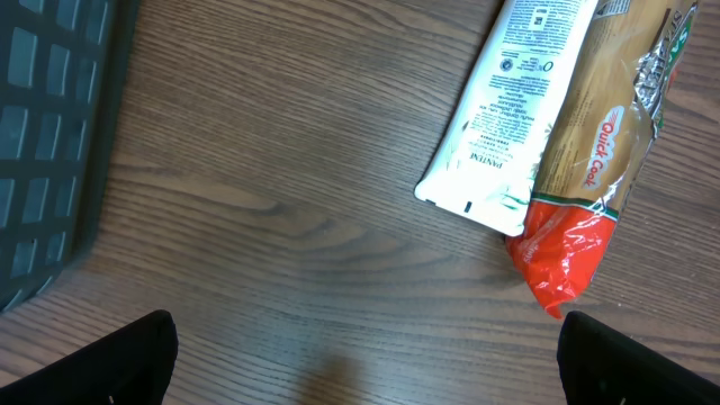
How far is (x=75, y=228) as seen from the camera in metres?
0.255

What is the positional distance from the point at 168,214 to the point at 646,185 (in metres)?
0.354

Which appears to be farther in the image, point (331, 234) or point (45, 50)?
point (331, 234)

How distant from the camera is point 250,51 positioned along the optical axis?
0.265 metres

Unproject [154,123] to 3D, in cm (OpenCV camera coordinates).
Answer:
(-15.4, -6.0, 27.0)

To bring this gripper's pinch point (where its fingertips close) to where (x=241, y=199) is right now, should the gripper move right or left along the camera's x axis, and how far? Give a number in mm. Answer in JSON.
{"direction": "left", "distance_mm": 89}

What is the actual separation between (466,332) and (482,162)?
12.9 cm

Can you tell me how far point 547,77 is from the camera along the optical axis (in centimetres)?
22.0

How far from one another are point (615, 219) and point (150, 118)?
31.8 centimetres

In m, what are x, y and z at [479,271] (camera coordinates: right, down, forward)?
(0.087, 0.050, 0.271)

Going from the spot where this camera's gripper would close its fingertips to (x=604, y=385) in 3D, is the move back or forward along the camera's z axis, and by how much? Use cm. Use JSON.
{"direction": "back", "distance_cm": 2.2}

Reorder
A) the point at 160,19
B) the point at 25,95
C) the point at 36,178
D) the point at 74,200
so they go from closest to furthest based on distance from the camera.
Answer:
the point at 25,95 < the point at 36,178 < the point at 74,200 < the point at 160,19

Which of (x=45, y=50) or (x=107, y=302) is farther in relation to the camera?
(x=107, y=302)

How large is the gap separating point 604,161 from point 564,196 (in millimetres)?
29

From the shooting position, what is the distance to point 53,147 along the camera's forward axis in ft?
0.696

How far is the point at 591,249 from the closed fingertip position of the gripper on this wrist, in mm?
172

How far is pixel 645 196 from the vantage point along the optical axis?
0.264 meters

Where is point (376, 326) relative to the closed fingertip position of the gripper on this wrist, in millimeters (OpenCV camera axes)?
(12, 59, 181)

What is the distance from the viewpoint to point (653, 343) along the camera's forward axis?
271mm

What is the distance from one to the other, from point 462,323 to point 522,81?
17.5 cm

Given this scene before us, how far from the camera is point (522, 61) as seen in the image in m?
0.228

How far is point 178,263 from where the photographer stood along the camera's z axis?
0.909 feet

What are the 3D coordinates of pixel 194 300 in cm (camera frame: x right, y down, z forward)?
(-12.9, 7.4, 27.9)

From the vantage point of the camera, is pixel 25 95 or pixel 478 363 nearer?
pixel 25 95

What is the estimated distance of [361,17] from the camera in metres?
0.261

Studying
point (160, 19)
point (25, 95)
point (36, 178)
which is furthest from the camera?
point (160, 19)

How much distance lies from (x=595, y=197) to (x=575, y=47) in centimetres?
9.0
